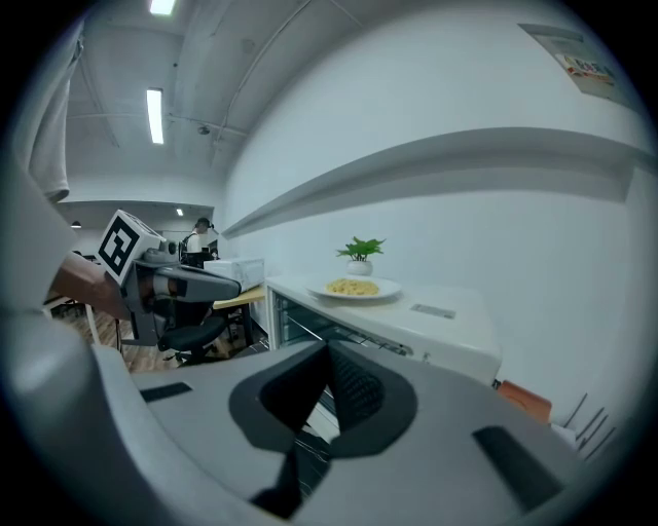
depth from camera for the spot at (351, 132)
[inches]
Approximately 24.8 inches.
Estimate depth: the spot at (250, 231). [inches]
80.9 inches from the camera.
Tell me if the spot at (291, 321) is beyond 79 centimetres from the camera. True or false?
False
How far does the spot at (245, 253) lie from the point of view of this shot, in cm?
Looks like 222.8 centimetres.
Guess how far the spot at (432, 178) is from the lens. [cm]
Roughly 53.8 centimetres.
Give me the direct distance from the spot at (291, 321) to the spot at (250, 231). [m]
I'd say 2.065 metres.
